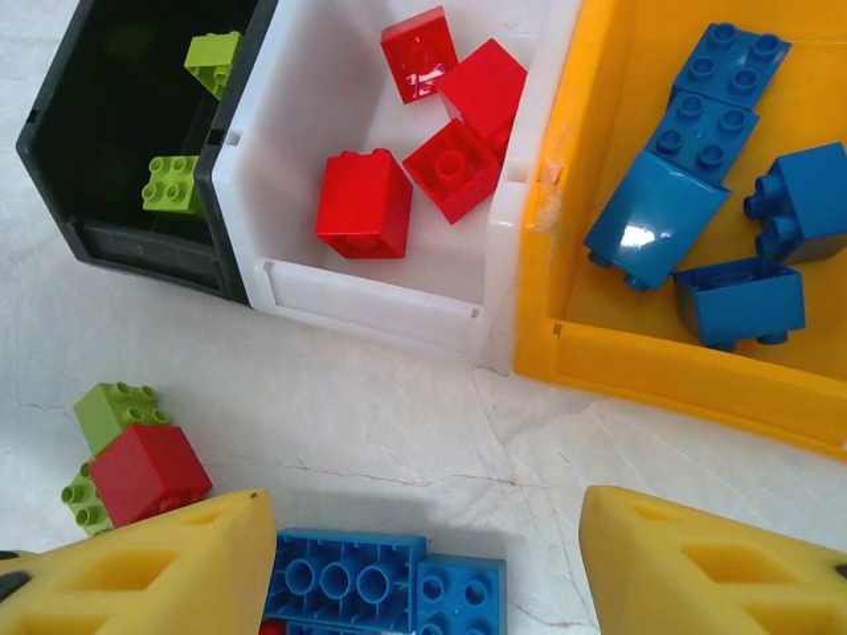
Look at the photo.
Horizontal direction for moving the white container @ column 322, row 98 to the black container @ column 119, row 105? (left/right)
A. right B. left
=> B
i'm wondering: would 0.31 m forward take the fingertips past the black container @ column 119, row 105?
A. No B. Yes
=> B
